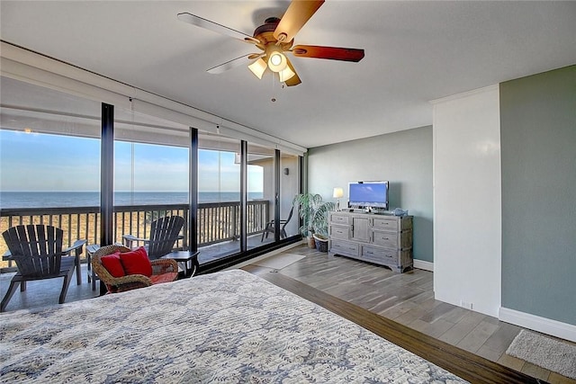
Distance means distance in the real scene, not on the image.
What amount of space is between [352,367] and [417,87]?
2797 mm

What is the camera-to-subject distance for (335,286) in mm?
3461

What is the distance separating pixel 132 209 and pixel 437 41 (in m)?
3.53

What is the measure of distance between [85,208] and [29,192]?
0.45m

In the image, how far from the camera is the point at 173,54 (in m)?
2.07

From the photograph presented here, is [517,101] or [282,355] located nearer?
[282,355]

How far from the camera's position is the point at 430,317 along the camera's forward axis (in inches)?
103

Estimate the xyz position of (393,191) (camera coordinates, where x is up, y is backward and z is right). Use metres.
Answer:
(0.02, -4.84, 2.06)

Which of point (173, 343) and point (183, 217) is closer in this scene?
point (173, 343)

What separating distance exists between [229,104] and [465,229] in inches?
129

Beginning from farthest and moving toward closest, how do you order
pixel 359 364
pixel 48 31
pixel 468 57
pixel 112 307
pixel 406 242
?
pixel 406 242 > pixel 468 57 > pixel 48 31 > pixel 112 307 > pixel 359 364

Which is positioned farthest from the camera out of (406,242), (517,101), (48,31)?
(406,242)

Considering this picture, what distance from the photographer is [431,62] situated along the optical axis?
2.19m

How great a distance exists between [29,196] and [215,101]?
2056mm

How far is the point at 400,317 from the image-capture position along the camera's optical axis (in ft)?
8.57

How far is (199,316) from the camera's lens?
4.30 feet

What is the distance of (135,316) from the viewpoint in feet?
4.28

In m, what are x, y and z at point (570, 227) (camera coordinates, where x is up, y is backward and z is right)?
(-0.33, -2.25, 2.56)

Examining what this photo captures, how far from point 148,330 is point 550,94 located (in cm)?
370

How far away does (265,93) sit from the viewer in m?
2.88

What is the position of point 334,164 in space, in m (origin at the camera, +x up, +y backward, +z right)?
(0.66, -5.90, 1.10)

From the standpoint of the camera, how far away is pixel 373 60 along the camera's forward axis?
2.16 m
